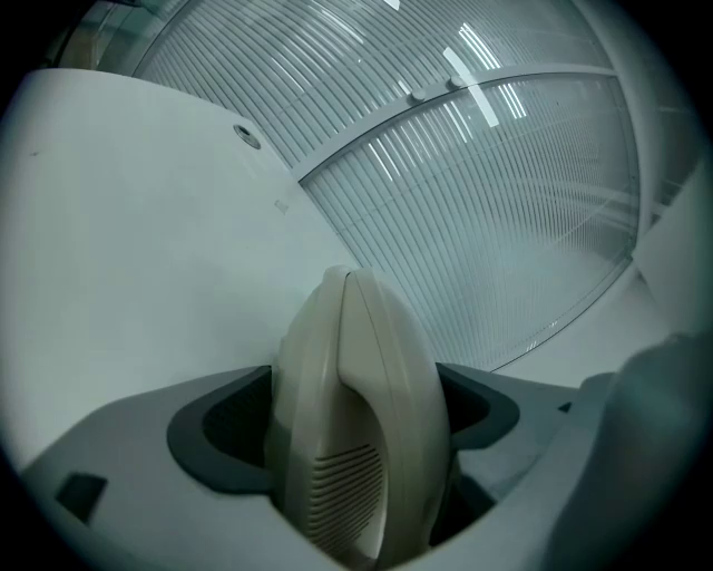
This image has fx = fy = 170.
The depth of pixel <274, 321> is 13.1 centimetres.
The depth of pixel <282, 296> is 15.4 centimetres.
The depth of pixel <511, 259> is 42.3 centimetres.
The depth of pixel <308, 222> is 29.8 centimetres.
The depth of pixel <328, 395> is 7.5 centimetres.
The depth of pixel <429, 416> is 6.6 centimetres.
